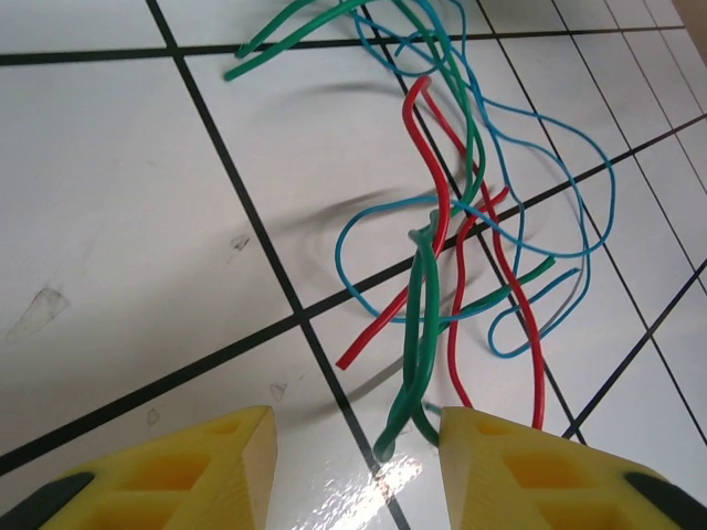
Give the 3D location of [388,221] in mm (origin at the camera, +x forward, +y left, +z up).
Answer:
(175, -15, 18)

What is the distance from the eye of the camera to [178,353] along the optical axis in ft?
0.40

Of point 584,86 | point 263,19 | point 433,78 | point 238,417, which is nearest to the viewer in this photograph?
point 238,417

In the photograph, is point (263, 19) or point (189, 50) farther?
point (263, 19)

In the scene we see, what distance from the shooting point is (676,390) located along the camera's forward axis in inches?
9.94

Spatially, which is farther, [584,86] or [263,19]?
[584,86]

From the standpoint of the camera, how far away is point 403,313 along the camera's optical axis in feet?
0.54

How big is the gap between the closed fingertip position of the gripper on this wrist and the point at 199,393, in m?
0.05

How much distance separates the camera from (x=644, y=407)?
230 millimetres

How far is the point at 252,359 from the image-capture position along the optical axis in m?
0.13

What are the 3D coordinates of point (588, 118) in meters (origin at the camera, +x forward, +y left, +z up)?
(0.296, -0.162, 0.102)

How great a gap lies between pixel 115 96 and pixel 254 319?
0.08 meters

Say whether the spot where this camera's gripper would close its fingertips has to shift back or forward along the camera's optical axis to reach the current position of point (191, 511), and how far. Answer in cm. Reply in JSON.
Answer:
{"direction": "back", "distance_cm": 3.7}

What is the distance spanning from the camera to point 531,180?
23.7 centimetres

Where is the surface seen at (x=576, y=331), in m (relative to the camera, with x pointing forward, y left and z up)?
(0.218, -0.113, -0.032)

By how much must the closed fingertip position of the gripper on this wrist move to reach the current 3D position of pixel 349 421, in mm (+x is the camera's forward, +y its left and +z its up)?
(48, 2, -16)

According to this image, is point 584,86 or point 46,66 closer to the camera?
point 46,66

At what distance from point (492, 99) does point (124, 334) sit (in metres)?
0.22

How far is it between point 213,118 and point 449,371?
125 mm

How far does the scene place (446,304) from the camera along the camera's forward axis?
17.8 centimetres

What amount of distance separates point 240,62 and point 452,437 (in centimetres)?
14.6

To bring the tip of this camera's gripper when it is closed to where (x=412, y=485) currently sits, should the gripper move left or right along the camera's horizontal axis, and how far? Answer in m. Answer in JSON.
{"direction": "right", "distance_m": 0.019}

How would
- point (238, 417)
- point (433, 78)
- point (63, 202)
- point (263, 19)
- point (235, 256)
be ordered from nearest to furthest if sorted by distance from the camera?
point (238, 417), point (63, 202), point (235, 256), point (263, 19), point (433, 78)

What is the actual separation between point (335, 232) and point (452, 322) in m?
0.06

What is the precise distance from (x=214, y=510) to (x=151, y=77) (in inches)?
5.24

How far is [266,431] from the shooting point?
8.8 cm

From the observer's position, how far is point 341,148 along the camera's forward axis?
173mm
